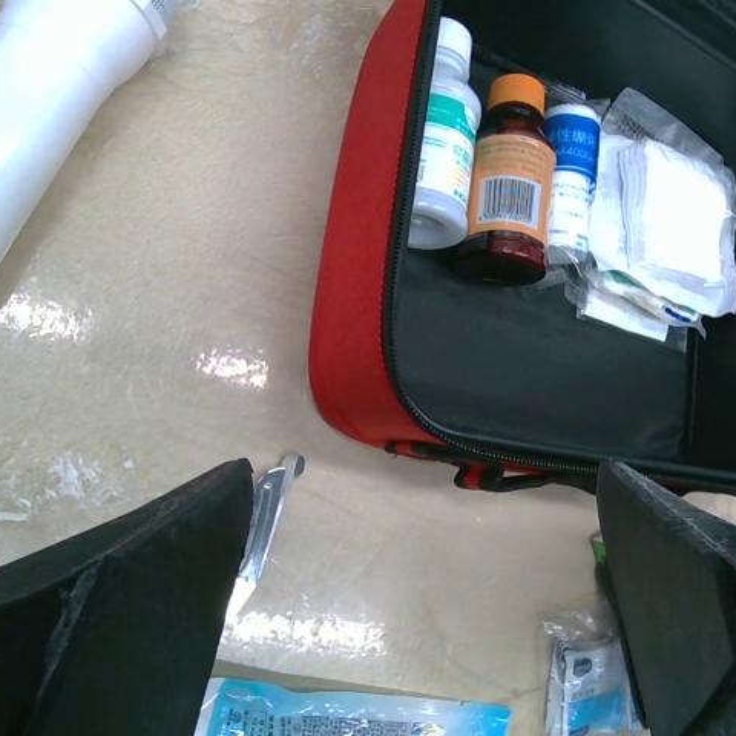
Q1. Please report the distance between the fingertips and the bag near (437,367).
[a] 26.0 cm [b] 8.4 cm [c] 45.8 cm [d] 14.8 cm
A1. d

Q2. Please report the distance between the fingertips and the white bottle near (451,118).
[a] 17.0 cm [b] 34.3 cm [c] 69.5 cm [d] 140.6 cm
A2. a

Q3. Please report the distance between the fingertips and the white microphone near (55,57).
[a] 42.2 cm [b] 12.4 cm [c] 28.0 cm [d] 18.6 cm
A3. d

